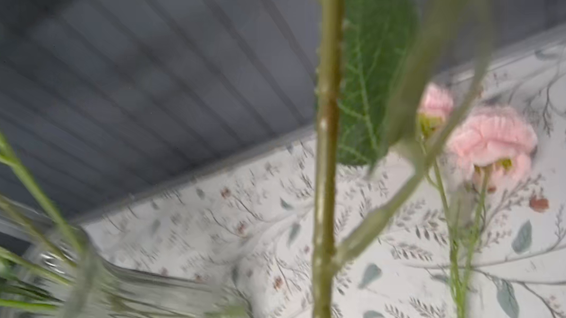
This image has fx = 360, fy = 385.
depth reading for the ruffled pale pink bloom at (492, 141) (cm): 32.6
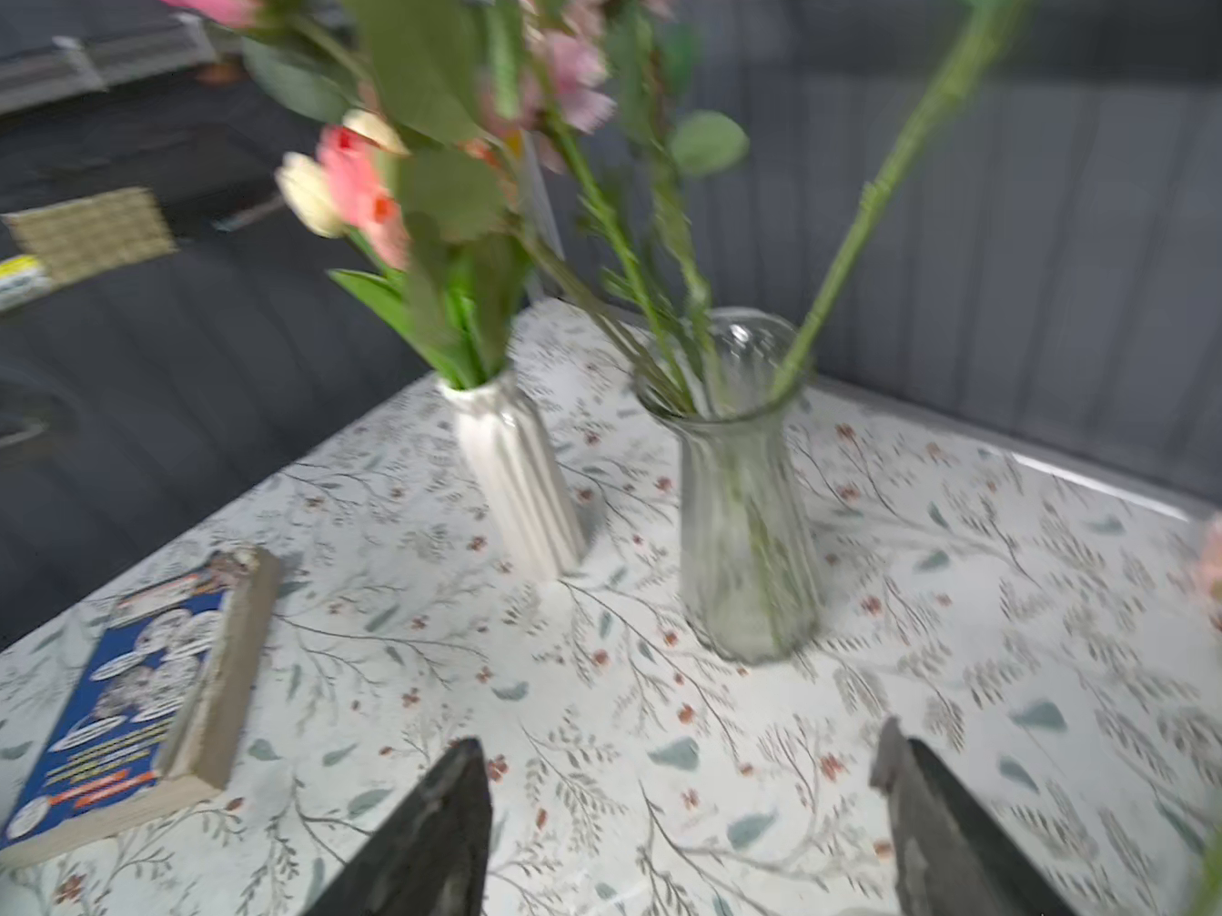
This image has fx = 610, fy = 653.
depth reading for the white ribbed vase (cm): 41.5
